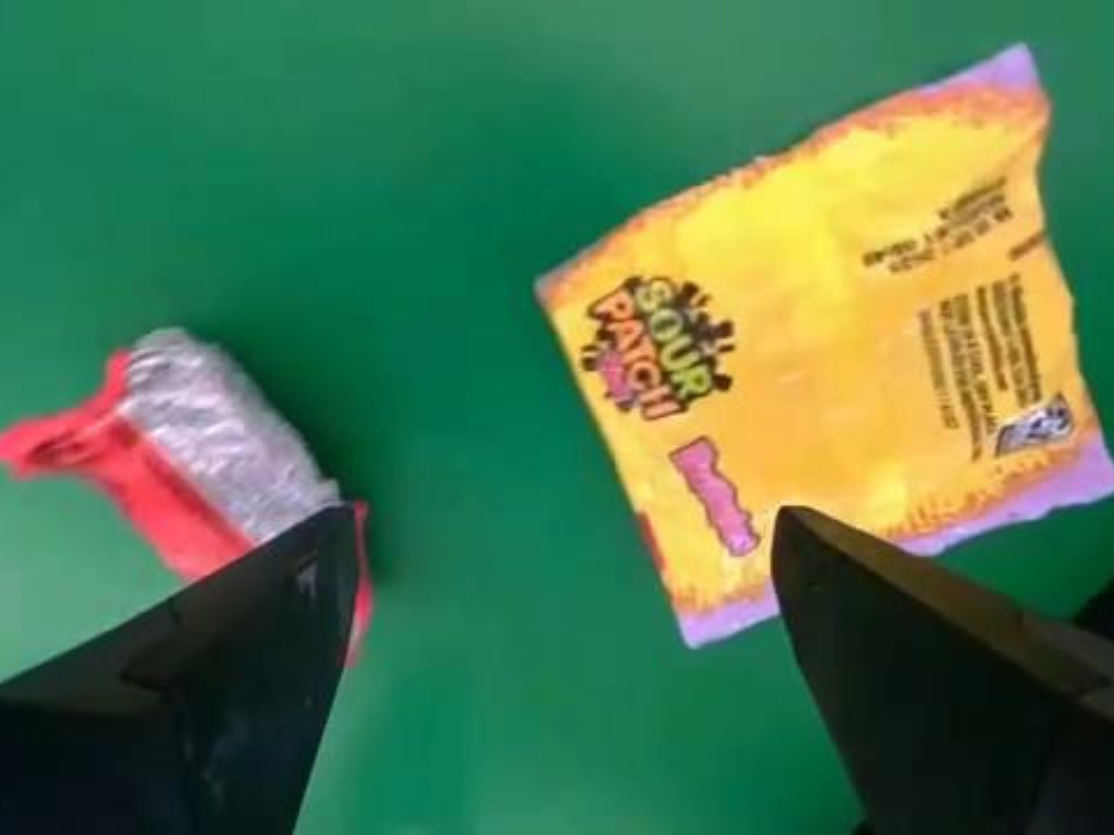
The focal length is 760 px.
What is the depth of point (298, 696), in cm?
8.2
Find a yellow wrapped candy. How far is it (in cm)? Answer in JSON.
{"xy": [843, 325], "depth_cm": 11.9}
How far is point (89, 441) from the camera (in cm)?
11.6
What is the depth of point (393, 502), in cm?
14.1
